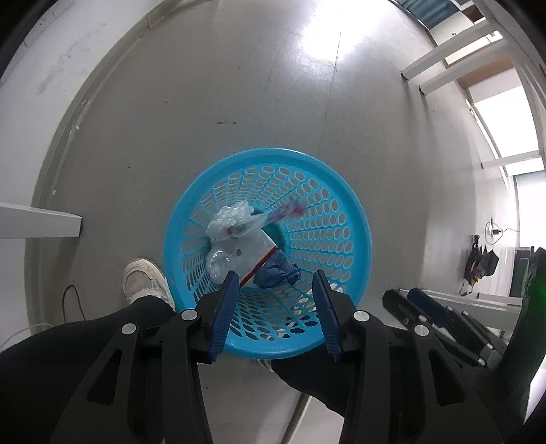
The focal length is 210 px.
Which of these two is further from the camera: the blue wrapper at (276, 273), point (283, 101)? point (283, 101)
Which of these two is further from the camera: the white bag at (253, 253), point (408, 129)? point (408, 129)
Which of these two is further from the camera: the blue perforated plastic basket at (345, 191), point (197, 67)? point (197, 67)
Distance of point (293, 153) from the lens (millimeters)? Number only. 252
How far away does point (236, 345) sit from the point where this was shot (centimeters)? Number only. 22.2
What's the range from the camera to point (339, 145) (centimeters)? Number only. 57.5
